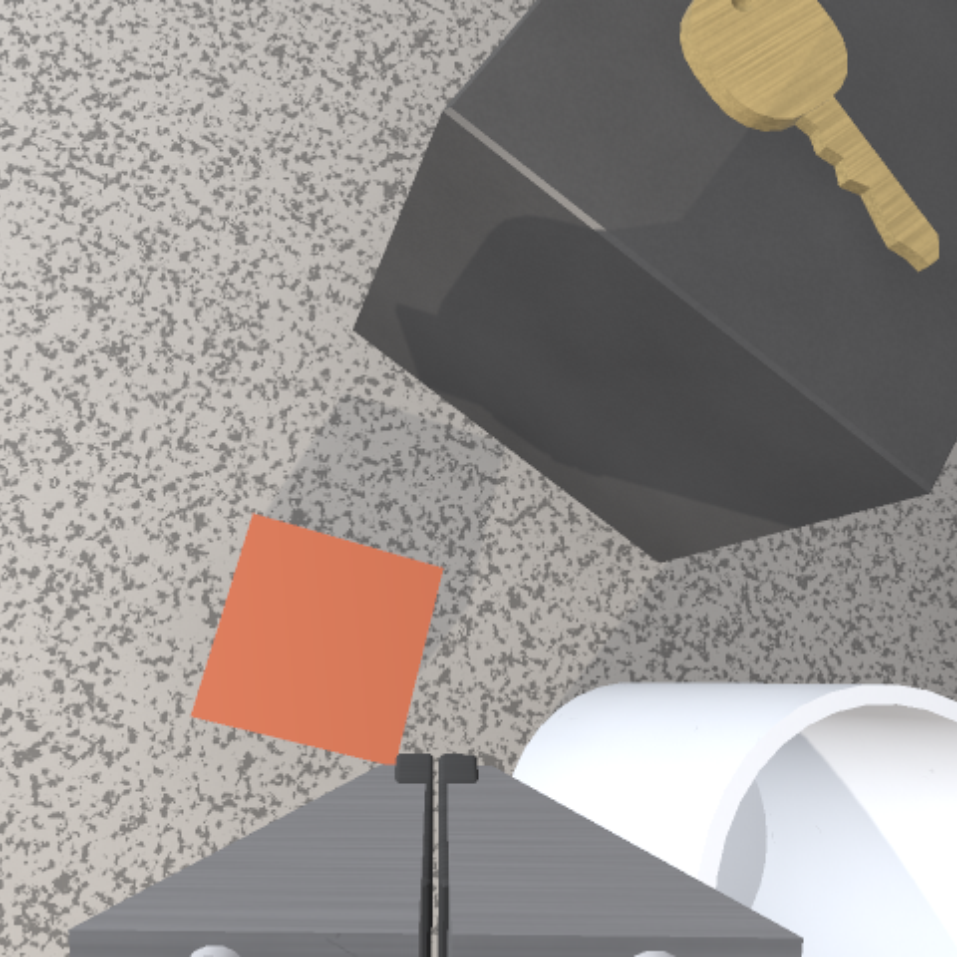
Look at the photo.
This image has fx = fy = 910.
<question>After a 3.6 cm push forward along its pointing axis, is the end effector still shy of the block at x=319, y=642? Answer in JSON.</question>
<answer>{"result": true}</answer>
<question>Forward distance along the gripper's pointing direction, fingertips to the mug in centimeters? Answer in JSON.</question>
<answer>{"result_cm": 6.9}</answer>
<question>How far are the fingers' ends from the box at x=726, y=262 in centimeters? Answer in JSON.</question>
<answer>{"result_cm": 9.1}</answer>
